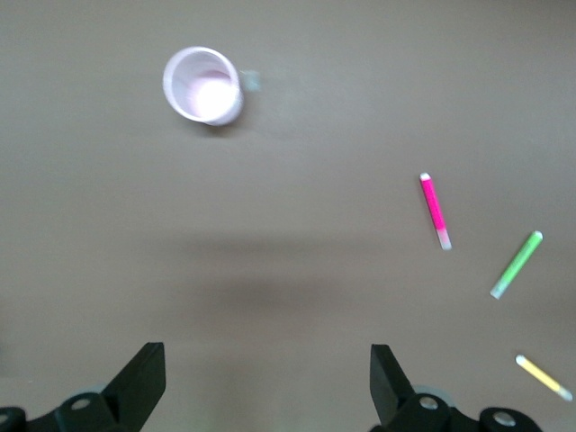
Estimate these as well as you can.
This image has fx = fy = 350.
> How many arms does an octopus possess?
Eight arms
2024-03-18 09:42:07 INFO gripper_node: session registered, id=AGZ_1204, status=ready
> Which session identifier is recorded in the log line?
The recorded session identifier is AGZ_1204.
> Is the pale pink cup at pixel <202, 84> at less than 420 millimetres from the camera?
No
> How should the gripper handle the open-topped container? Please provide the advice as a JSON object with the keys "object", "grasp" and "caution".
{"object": "open-topped container", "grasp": "close the jaws gently around the outer wall or across the rim", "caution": "avoid excessive force, which could deform it or tip it over"}
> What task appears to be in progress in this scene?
The robot appears to be set up to pick up the slender coloured sticks, possibly to place them in the container.
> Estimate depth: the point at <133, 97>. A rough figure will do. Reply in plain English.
Roughly 527 millimetres.
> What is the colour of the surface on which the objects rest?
The surface is a greyish brown.
